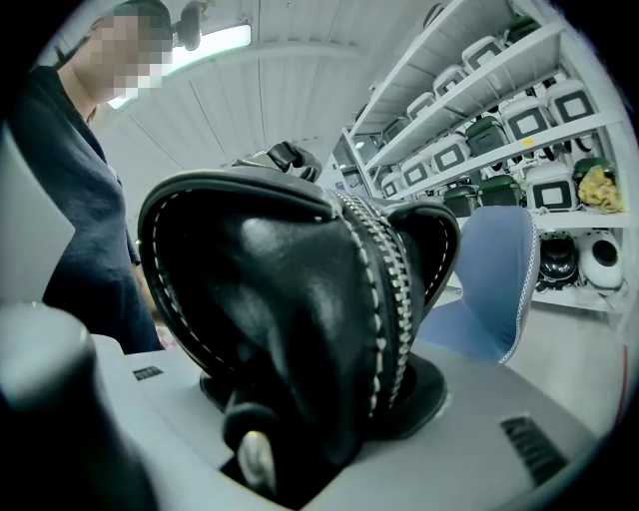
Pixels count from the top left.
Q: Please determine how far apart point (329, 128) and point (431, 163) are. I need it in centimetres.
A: 247.7 cm
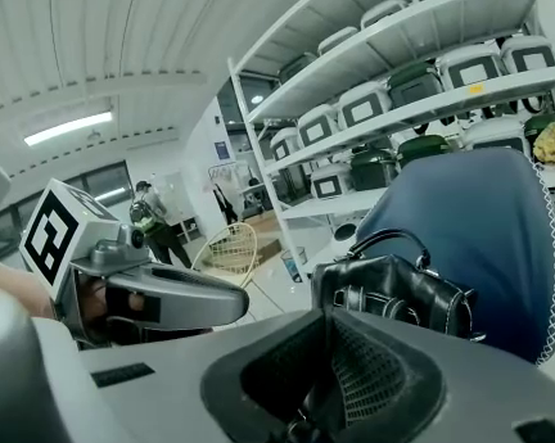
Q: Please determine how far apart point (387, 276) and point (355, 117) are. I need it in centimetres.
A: 106.1 cm
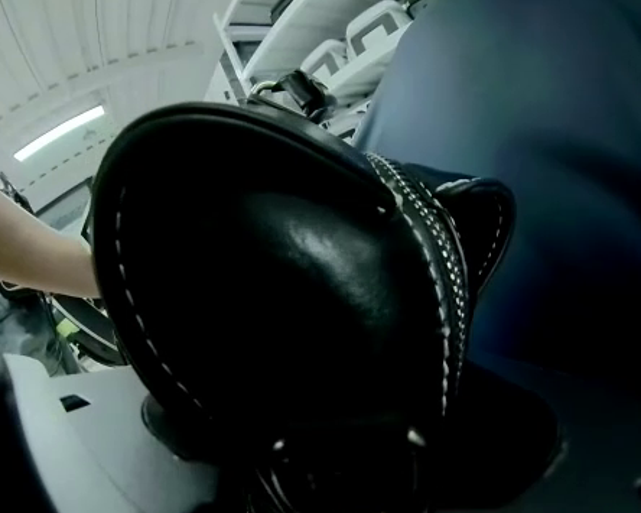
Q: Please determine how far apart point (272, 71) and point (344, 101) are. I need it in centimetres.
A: 54.1 cm
